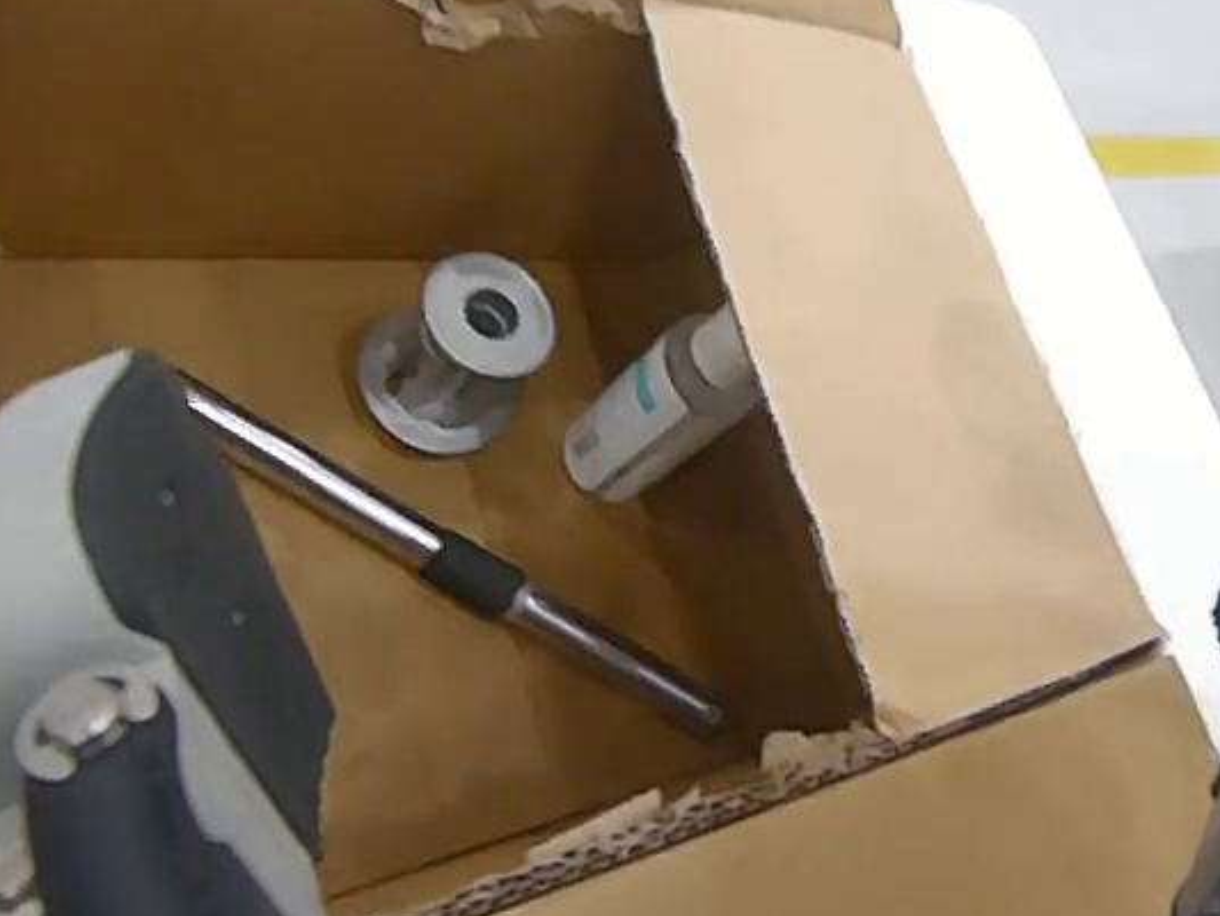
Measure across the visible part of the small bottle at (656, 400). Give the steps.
Real size: about 4.1 cm
Endpoints: (630, 362), (695, 456)
Size in pixels = sqrt((695 - 630)^2 + (456 - 362)^2) = 114 px
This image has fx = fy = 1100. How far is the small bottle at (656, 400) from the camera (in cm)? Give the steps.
Distance from the camera = focal length * real size / size in pixels = 1100 * 4.1 / 114 = 39.6 cm
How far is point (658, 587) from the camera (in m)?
0.436
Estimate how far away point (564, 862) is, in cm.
22.0
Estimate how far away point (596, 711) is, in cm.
39.7
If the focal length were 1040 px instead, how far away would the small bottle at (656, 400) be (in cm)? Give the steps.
Distance from the camera = focal length * real size / size in pixels = 1040 * 4.1 / 114 = 37.4 cm
